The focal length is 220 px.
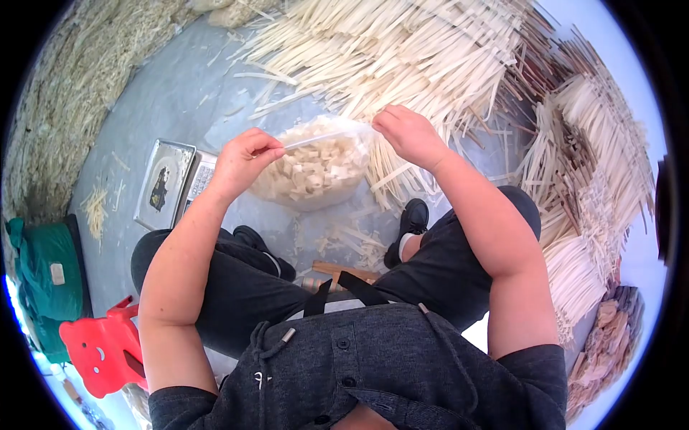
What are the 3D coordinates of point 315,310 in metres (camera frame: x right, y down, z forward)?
(-0.034, 0.155, 0.320)

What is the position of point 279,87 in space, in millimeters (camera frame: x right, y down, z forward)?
(-228, -491, 753)

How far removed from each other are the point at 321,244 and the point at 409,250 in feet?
0.93

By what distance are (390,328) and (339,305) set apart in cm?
14.6

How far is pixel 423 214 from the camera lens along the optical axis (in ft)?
2.27

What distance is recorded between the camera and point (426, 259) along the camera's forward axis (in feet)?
1.20

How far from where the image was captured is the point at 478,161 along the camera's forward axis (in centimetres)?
77.4

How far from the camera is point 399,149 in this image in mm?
328

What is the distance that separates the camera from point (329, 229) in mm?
717

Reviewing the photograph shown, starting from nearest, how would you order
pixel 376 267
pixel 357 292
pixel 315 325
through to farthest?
pixel 315 325
pixel 357 292
pixel 376 267

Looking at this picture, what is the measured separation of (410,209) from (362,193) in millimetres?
169

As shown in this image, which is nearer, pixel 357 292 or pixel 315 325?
pixel 315 325

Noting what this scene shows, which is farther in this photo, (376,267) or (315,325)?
(376,267)

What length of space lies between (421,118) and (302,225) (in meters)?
0.51

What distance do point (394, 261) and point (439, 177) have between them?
0.41m

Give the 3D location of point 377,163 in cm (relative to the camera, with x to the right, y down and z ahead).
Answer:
(13.0, -15.6, 70.3)

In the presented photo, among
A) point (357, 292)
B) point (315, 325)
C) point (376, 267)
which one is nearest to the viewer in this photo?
point (315, 325)

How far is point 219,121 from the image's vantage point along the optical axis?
735mm

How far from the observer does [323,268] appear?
2.255 feet

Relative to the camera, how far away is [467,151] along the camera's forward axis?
2.511 feet

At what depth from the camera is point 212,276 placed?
327 mm

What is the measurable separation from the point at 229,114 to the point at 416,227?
0.80 m
